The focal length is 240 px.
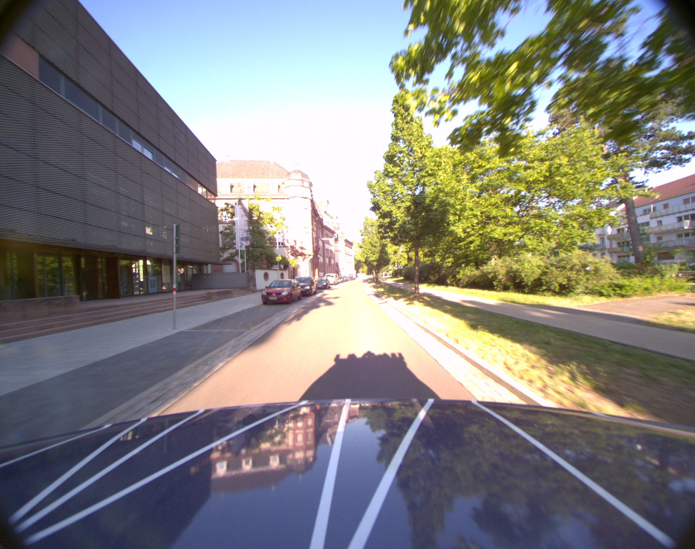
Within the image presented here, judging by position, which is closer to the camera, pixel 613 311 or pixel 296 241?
pixel 613 311

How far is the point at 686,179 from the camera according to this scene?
1661 inches

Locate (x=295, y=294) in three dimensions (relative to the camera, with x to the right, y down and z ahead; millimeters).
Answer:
(-3228, 1044, 14720)

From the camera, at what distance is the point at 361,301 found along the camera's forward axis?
14.5 metres

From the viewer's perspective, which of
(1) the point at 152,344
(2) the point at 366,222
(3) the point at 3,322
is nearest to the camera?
(1) the point at 152,344

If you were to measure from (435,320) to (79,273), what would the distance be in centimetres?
1691

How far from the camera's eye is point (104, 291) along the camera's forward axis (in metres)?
14.1

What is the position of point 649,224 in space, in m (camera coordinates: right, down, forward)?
(53.39, -9.38, 43.32)

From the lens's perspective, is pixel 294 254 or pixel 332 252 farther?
pixel 332 252

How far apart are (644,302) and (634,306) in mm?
860

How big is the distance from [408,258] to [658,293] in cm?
4434

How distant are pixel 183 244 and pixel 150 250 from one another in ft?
13.8

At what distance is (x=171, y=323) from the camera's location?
9049 millimetres

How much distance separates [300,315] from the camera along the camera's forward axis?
33.9ft

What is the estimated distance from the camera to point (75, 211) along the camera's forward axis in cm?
1134

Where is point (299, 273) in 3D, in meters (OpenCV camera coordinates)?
(-8.19, -0.72, 40.49)

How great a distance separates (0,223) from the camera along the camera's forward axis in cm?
860

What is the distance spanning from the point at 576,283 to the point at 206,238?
2811 cm

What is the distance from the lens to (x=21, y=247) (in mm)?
10304

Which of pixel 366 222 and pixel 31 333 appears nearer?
pixel 31 333

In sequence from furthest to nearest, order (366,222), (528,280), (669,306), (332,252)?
(332,252) > (366,222) > (528,280) > (669,306)

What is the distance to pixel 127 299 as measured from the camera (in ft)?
46.5

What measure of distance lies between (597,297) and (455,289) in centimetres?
946
